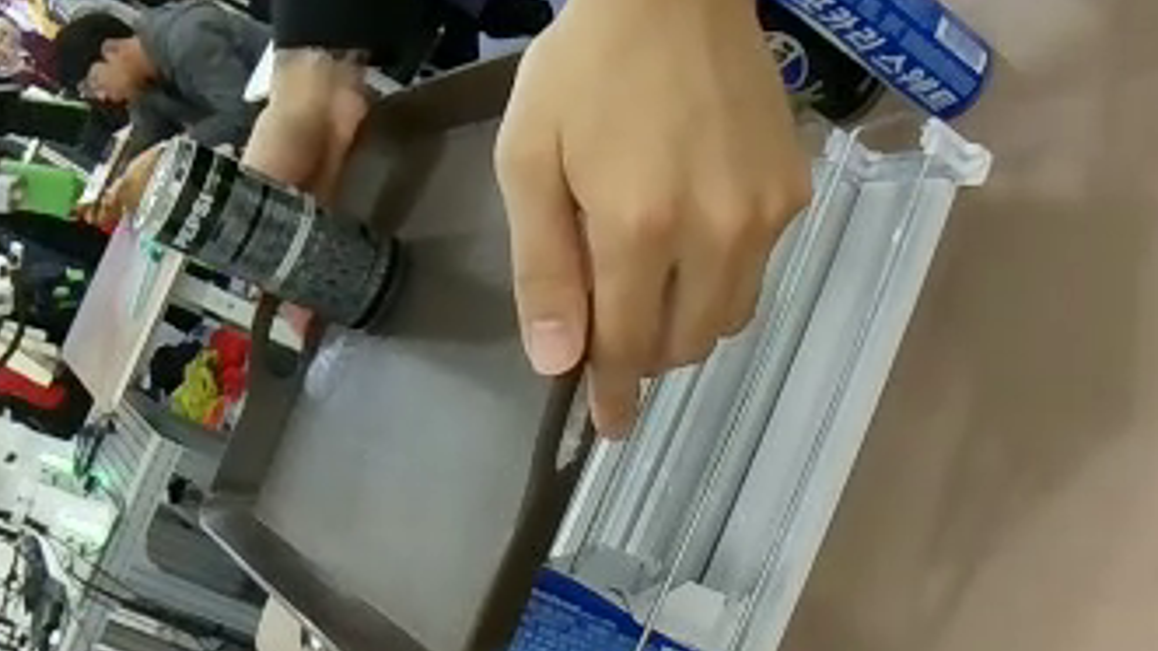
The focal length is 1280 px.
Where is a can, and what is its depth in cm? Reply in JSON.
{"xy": [264, 232], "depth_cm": 64.9}
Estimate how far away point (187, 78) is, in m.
2.827
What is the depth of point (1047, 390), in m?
0.505
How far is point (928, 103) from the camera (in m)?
0.627
